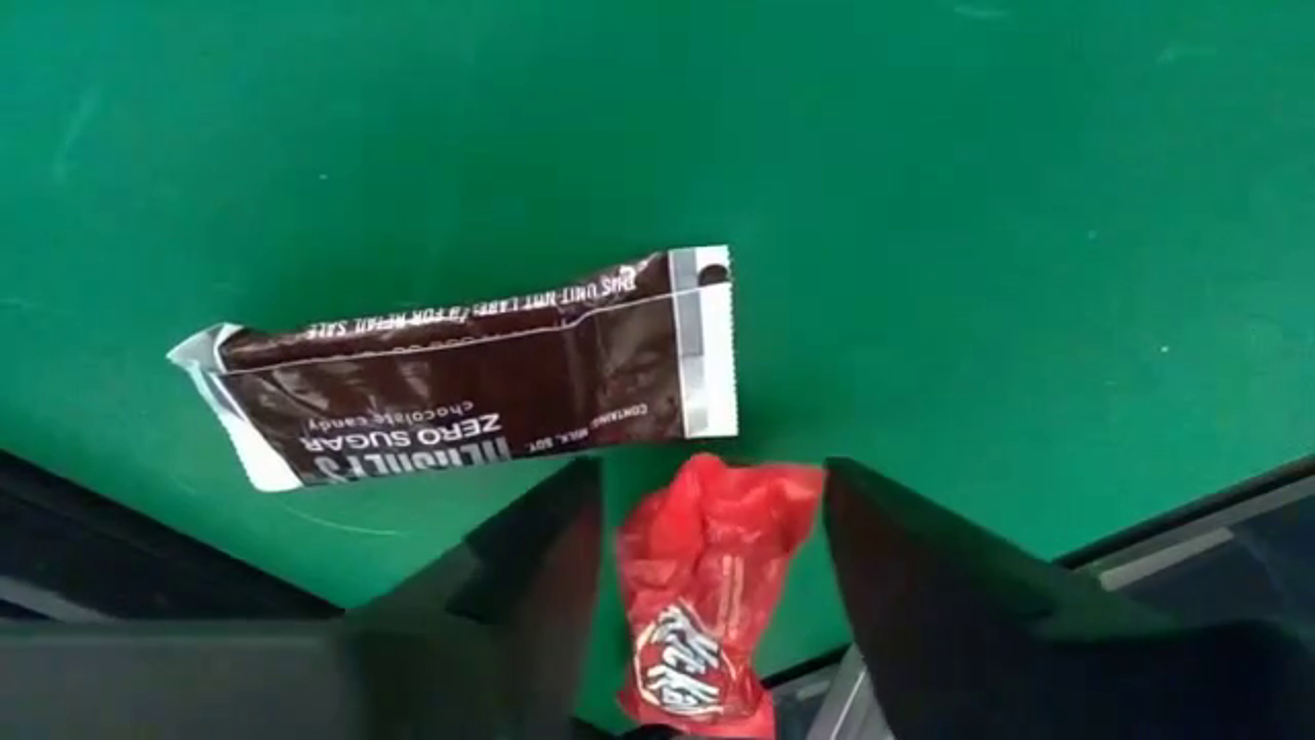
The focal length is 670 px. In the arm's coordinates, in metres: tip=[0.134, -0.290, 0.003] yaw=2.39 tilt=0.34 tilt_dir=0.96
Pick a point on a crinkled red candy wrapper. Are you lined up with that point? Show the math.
Crinkled red candy wrapper: pixel (707, 586)
Spot straight below the gripper: (723, 491)
Error right in the image ~ -0.003 m
Error up in the image ~ -0.008 m
Image right, in the arm's axes = (cos(yaw), sin(yaw)) = (cos(2.39), sin(2.39)) = (-0.731, 0.683)
Image up, in the arm's axes = (-sin(yaw), cos(yaw)) = (-0.683, -0.731)
Move = error right * image right + error up * image up = -0.003 * (-0.731, 0.683) + (-0.008) * (-0.683, -0.731) = (0.008, 0.004) m
New position = tip + move = (0.134, -0.290) + (0.008, 0.004) = (0.142, -0.286) m
Length of the move = sqrt(0.008**2 + 0.004**2) = 0.009 m
Lined up (within 0.02 m)? 0.009 < 0.02, so yes
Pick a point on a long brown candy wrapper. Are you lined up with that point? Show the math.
Long brown candy wrapper: pixel (473, 371)
Spot straight below the gripper: (723, 491)
Error right in the image ~ -0.037 m
Error up in the image ~ 0.025 m
Image right, in the arm's axes = (cos(yaw), sin(yaw)) = (cos(2.39), sin(2.39)) = (-0.731, 0.683)
Image up, in the arm's axes = (-sin(yaw), cos(yaw)) = (-0.683, -0.731)
Move = error right * image right + error up * image up = -0.037 * (-0.731, 0.683) + 0.025 * (-0.683, -0.731) = (0.010, -0.044) m
New position = tip + move = (0.134, -0.290) + (0.010, -0.044) = (0.144, -0.334) m
Length of the move = sqrt(0.010**2 + (-0.044)**2) = 0.045 m
Lined up (within 0.02 m)? 0.045 >= 0.02, so no
